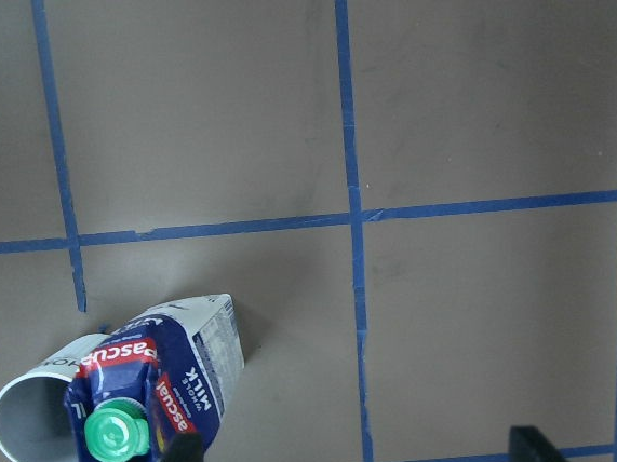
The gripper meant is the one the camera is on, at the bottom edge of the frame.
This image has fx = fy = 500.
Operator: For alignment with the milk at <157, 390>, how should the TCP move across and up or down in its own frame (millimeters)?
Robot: Move the gripper 98 millimeters left and 26 millimeters down.
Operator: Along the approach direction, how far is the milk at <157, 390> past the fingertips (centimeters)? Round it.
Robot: 11 centimeters in the pointing direction.
